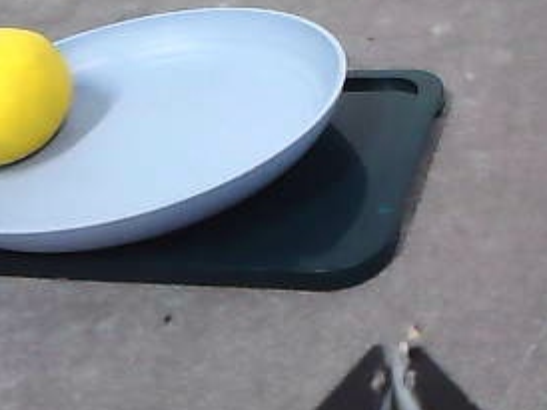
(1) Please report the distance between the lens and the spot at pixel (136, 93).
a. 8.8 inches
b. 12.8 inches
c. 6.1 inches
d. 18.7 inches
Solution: d.
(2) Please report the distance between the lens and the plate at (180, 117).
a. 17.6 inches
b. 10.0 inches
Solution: a.
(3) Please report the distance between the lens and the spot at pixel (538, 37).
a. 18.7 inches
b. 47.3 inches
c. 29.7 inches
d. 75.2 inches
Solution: a.
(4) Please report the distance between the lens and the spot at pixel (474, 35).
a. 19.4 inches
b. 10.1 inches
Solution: a.
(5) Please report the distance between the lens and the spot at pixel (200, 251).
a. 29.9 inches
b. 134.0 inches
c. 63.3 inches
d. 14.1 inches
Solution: d.
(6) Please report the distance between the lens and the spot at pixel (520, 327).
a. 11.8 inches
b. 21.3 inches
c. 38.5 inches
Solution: a.
